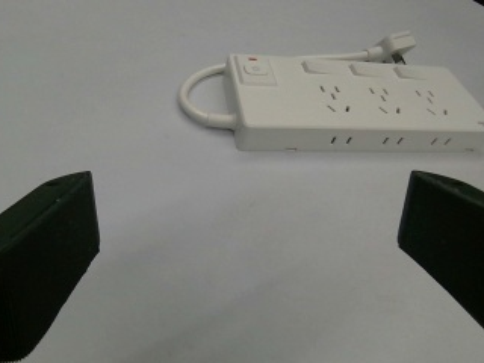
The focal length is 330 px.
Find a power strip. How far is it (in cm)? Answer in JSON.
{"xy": [351, 102], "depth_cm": 25.1}
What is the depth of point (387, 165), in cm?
25.2
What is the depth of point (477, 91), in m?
0.341
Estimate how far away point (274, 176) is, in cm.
22.9
